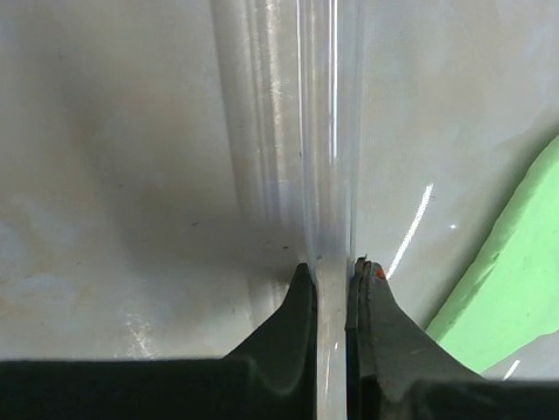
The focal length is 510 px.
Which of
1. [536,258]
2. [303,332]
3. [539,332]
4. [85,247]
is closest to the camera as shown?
[303,332]

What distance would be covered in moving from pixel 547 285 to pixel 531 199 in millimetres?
57

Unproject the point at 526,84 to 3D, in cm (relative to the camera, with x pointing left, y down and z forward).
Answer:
(-8.0, -4.1, 15.6)

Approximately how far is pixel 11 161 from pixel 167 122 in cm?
3.0

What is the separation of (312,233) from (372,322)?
2.10 inches

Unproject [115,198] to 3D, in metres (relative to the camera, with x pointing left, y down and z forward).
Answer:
(0.035, -0.003, 0.114)

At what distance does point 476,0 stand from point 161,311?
4.61 inches

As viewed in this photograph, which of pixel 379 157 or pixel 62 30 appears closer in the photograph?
pixel 62 30

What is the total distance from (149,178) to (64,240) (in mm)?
22

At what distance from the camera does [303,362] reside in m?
0.08

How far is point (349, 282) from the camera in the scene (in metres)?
0.12

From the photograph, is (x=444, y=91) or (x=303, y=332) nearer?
(x=303, y=332)

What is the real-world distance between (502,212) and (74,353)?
0.479ft

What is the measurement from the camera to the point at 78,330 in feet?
0.41

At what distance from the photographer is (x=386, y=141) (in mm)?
141

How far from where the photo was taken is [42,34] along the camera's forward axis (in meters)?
0.09

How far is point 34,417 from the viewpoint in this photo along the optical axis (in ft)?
0.11

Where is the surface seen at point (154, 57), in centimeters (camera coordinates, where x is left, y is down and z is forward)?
(2.4, -3.0, 10.4)

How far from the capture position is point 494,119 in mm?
157

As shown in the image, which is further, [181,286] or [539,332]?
[539,332]

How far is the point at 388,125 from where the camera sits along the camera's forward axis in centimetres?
13.8

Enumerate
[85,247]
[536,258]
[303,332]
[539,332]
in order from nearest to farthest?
[303,332]
[85,247]
[536,258]
[539,332]

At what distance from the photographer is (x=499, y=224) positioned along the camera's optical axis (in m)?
0.18
